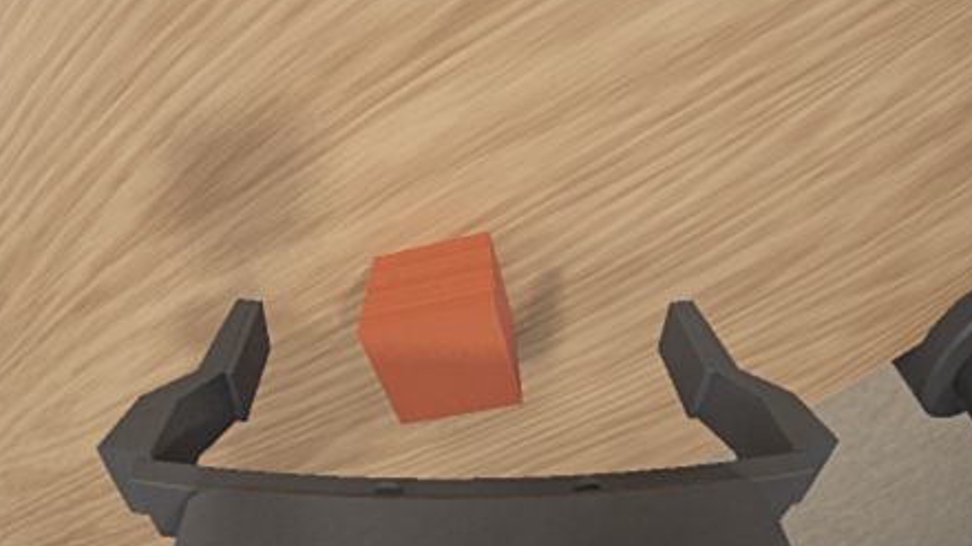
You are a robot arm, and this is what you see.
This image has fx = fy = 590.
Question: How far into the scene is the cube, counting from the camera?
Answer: 19.0 cm

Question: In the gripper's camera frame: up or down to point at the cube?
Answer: down

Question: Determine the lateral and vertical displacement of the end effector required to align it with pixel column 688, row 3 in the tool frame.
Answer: right by 7.5 cm, then up by 7.8 cm

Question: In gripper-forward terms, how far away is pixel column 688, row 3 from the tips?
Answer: 6.8 cm

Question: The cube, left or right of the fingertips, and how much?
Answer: left by 0.7 cm

